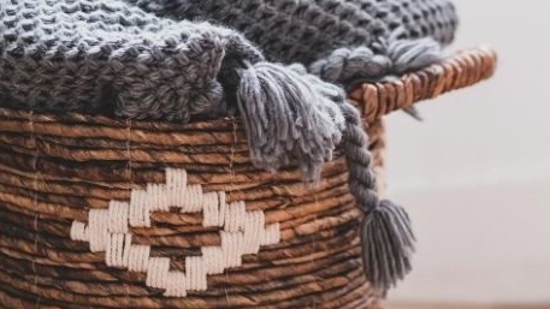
Input: What is the depth value of the basket handle (m)? Answer in a sentence.
Output: As far as I can tell, the basket handle is 1.29m from the camera.
